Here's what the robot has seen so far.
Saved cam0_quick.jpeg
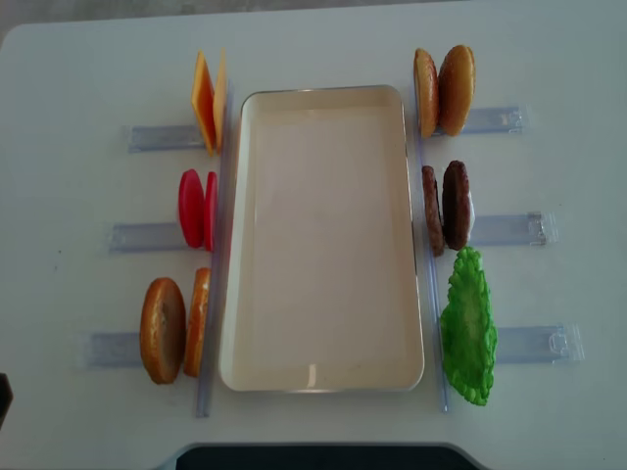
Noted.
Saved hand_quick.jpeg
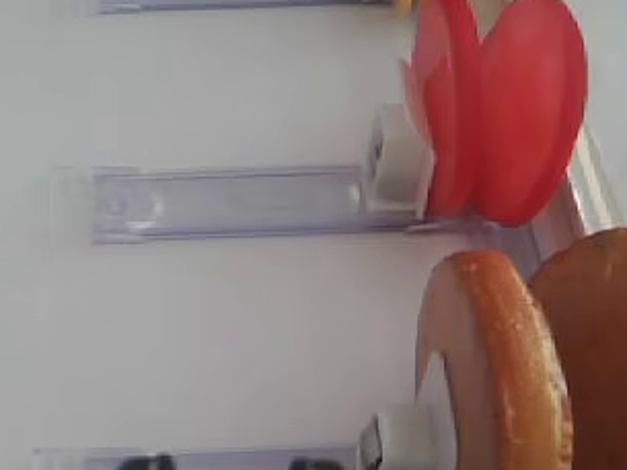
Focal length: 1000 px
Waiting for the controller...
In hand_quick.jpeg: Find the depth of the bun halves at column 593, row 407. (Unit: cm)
29.3 cm

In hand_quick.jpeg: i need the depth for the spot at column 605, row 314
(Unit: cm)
29.7 cm

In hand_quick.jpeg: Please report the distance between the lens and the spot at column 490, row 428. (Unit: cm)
25.5 cm

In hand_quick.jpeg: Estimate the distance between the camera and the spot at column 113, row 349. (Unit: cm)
36.0 cm

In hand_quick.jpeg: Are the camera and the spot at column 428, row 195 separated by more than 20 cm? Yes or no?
yes

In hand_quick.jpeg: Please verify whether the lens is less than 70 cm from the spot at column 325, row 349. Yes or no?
yes

